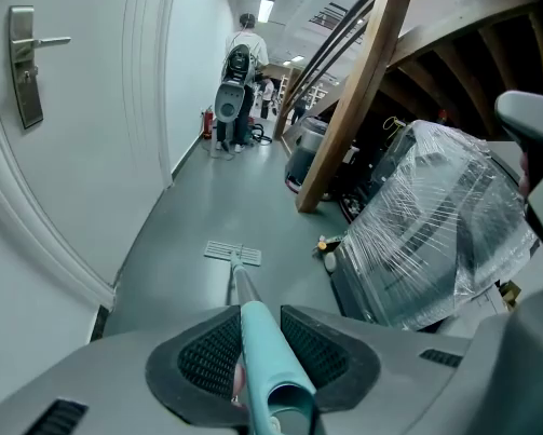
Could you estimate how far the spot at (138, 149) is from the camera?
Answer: Looks like 862 mm.
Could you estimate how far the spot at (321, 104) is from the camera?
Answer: Looks like 1835 mm.
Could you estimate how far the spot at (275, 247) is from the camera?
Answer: Looks like 1342 mm.
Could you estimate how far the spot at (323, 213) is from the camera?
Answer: Looks like 1880 mm.
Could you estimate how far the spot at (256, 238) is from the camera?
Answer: Looks like 1360 mm.
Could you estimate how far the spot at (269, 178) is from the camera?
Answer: Looks like 2149 mm.
